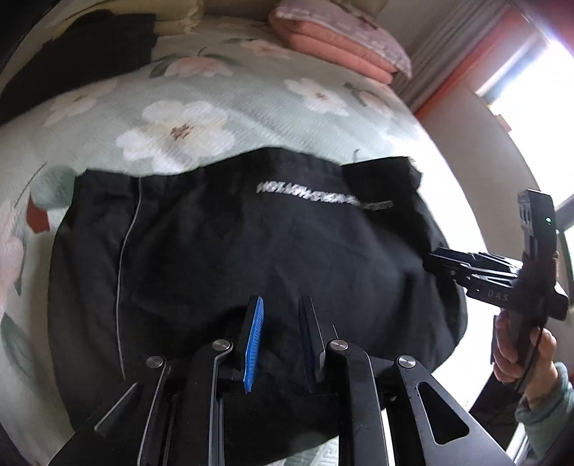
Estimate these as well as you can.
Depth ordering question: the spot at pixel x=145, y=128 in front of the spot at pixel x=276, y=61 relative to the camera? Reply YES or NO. YES
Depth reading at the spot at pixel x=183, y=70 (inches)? 15.2 inches
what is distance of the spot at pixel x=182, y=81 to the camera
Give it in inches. 14.4 inches
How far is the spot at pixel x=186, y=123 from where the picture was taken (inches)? 12.7 inches
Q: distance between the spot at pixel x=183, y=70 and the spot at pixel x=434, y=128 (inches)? 65.2 inches
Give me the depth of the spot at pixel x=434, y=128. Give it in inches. 47.1 inches
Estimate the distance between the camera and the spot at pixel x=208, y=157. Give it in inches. 12.2 inches
